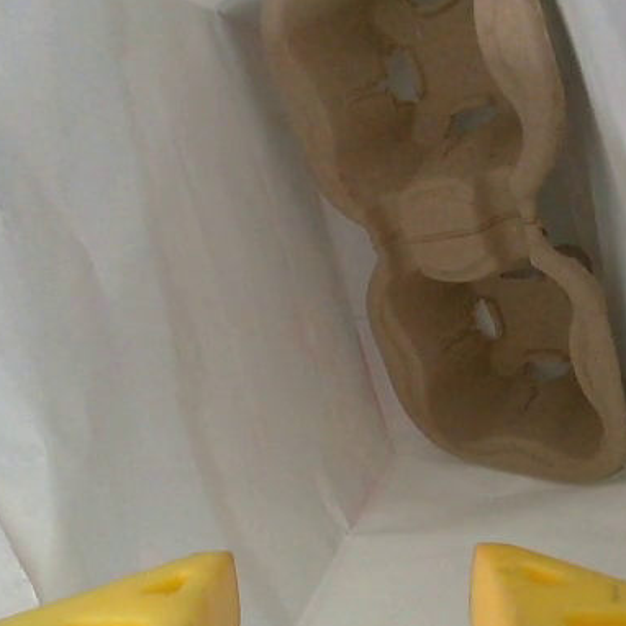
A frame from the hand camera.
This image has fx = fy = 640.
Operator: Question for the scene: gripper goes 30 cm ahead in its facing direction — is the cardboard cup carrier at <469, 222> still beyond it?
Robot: no
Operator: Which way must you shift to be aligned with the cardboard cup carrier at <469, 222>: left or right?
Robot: right
